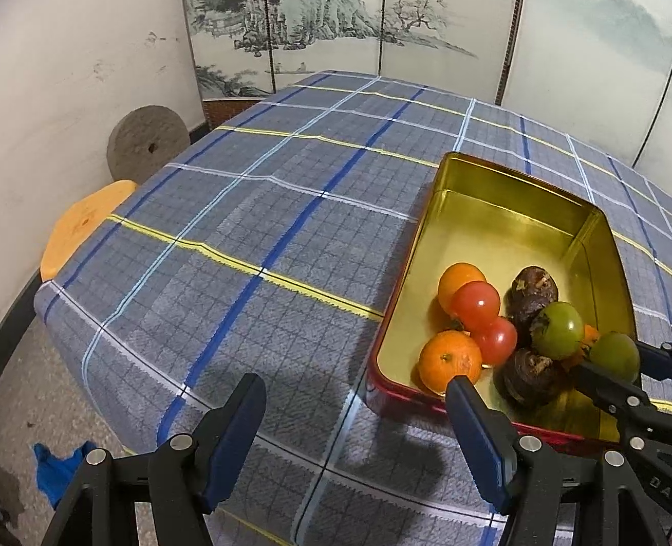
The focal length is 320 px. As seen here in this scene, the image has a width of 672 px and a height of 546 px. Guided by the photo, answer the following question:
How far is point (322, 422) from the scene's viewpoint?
170mm

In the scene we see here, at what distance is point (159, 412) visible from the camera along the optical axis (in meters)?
0.171

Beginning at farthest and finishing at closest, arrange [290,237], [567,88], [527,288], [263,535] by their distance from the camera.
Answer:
[567,88] → [290,237] → [527,288] → [263,535]

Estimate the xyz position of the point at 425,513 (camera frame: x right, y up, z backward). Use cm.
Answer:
(4.7, -13.1, -13.1)

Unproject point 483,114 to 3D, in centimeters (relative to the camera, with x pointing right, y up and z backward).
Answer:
(25.9, 29.0, -47.4)

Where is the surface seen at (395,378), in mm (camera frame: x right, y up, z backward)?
(37, -65, -184)

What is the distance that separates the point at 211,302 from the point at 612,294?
12.74 inches

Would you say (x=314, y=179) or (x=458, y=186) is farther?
(x=314, y=179)

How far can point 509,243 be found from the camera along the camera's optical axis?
0.260 m

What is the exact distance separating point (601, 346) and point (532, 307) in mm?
60

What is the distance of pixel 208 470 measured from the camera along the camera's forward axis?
0.205ft

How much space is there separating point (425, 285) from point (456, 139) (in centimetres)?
27.7

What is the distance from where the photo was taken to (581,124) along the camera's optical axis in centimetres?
65.1

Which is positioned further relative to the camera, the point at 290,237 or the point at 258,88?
the point at 258,88

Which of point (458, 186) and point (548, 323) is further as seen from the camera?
point (458, 186)

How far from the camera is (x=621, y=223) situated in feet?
0.956

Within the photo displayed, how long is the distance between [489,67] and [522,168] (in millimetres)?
623

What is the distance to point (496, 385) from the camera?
0.178 meters

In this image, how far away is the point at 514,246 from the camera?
10.18 inches

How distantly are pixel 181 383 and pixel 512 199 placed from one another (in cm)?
33.2

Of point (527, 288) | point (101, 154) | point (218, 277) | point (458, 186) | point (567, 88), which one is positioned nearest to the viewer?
point (527, 288)

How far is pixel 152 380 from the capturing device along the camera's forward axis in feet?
0.608

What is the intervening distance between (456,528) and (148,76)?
5.920 feet
